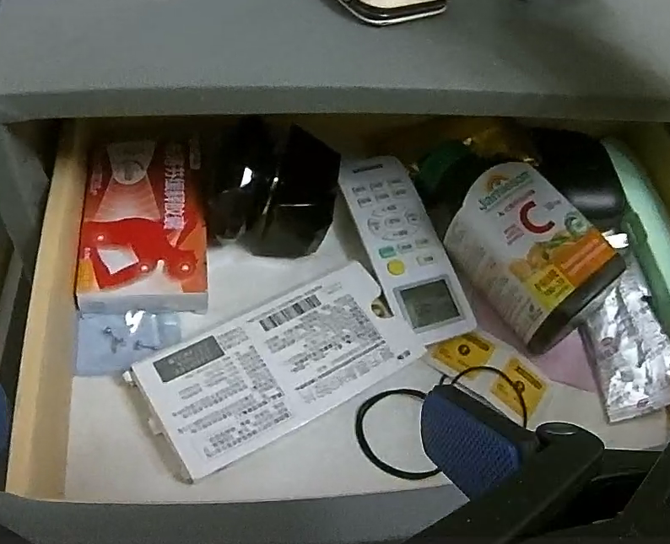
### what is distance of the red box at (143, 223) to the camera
approx. 39 centimeters

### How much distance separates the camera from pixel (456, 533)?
approx. 7 centimeters

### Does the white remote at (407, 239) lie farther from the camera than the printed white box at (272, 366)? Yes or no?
yes

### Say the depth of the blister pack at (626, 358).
approx. 41 centimeters

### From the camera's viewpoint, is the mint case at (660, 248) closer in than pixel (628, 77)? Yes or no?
no

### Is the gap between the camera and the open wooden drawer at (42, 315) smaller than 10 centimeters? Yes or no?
no

